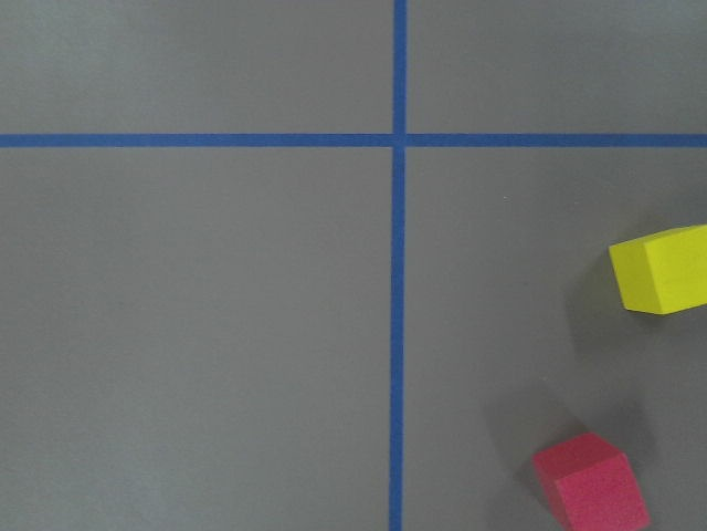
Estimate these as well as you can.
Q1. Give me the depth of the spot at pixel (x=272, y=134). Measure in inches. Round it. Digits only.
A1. 15

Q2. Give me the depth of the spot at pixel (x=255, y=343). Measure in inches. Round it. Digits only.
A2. 15

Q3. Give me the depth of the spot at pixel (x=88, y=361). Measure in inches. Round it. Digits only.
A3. 15

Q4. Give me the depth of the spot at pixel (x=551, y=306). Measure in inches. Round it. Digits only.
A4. 15

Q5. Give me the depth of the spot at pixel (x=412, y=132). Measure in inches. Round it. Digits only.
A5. 15

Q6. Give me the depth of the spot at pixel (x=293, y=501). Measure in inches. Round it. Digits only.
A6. 15

